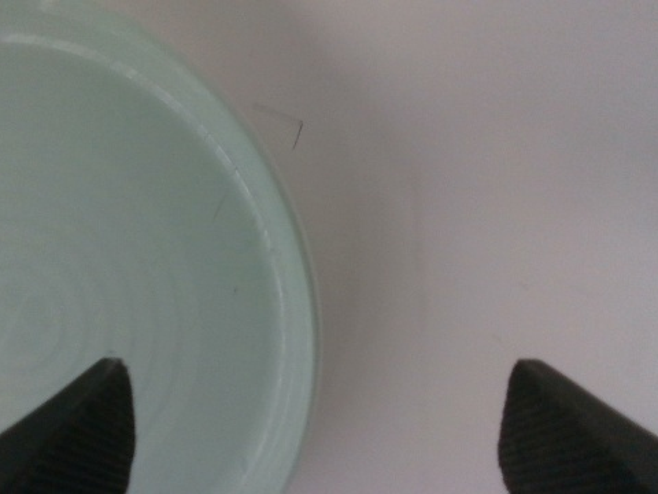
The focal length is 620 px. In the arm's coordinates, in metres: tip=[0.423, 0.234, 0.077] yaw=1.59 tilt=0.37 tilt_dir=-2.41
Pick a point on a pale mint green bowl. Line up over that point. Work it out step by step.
Pale mint green bowl: at (70, 233)
Where the gripper would land: (354, 343)
Error right in the picture ≈ -0.082 m
Error up in the picture ≈ 0.030 m
Picture right, in the arm's axes = (cos(yaw), sin(yaw)) = (cos(1.59), sin(1.59)) = (-0.019, 1.000)
Picture up, in the arm's axes = (-sin(yaw), cos(yaw)) = (-1.000, -0.019)
Move = error right · picture right + error up · picture up = -0.082 · (-0.019, 1.000) + 0.030 · (-1.000, -0.019) = (-0.028, -0.083) m
Target = tip + move = (0.423, 0.234) + (-0.028, -0.083) = (0.395, 0.151) m
Distance to move = √((-0.028)² + (-0.083)²) = 0.088 m
Lined up before the move (within 0.02 m)? 0.088 ≥ 0.02, so no
